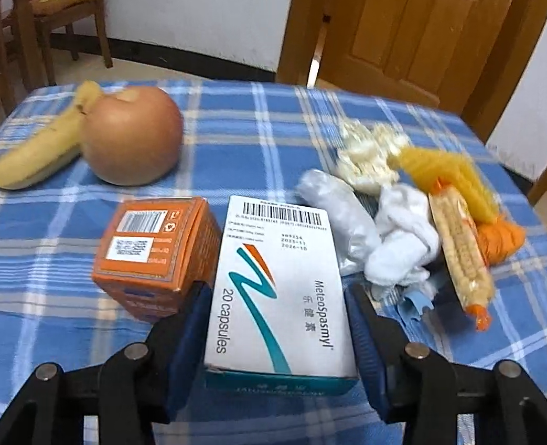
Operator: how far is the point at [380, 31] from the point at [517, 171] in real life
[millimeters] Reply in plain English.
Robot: Straight-line distance, the point at [517, 171] to the point at [380, 31]: 940 mm.
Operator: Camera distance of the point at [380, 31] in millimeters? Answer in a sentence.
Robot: The point at [380, 31] is at a depth of 1298 mm.
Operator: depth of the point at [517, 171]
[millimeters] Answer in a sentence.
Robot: The depth of the point at [517, 171] is 1177 mm.
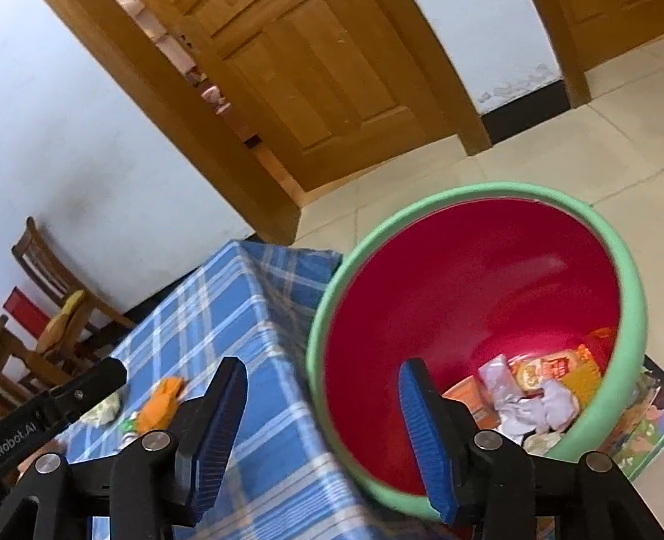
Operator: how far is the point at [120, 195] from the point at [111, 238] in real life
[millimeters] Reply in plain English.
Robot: Straight-line distance, the point at [111, 238] to the point at [120, 195]: 283 mm.
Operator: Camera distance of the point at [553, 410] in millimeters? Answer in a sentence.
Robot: The point at [553, 410] is at a depth of 316 mm.
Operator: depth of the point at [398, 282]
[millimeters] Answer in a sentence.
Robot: The depth of the point at [398, 282] is 346 mm.
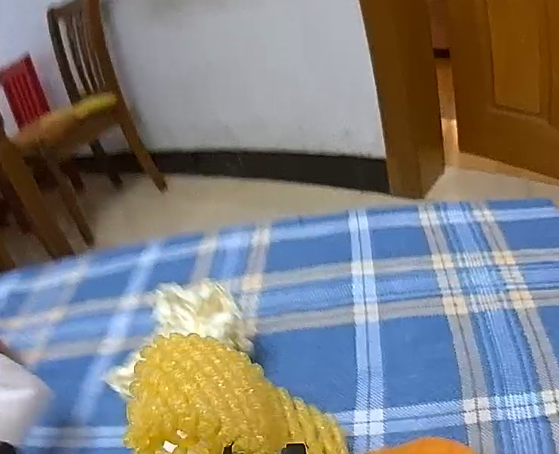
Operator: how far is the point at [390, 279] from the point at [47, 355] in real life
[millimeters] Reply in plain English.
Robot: Straight-line distance, the point at [47, 355] to the point at [390, 279]: 222 mm.
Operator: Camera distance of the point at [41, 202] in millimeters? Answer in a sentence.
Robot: The point at [41, 202] is at a depth of 1276 mm.
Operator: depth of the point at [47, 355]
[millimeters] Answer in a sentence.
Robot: The depth of the point at [47, 355] is 270 mm.
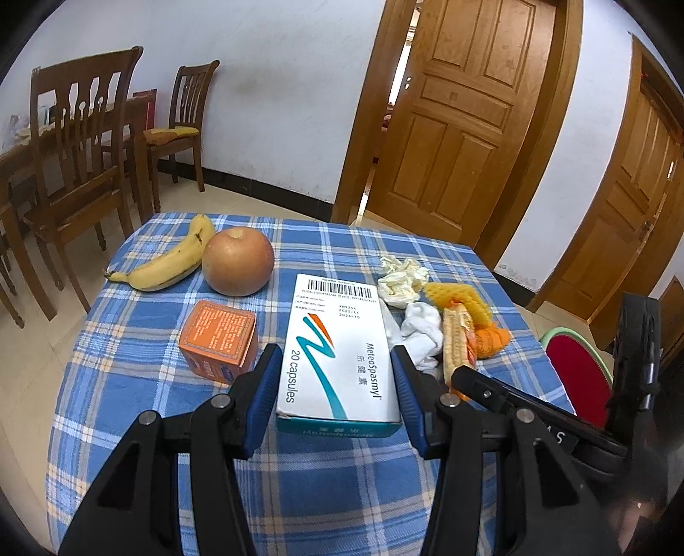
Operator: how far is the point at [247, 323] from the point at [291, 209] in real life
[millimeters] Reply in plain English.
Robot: Straight-line distance, the point at [291, 209] to the point at [247, 323]: 1497 mm.
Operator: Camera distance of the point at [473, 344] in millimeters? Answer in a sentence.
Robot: The point at [473, 344] is at a depth of 208 mm.
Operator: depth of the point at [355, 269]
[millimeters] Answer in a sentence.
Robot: The depth of the point at [355, 269] is 328 mm.
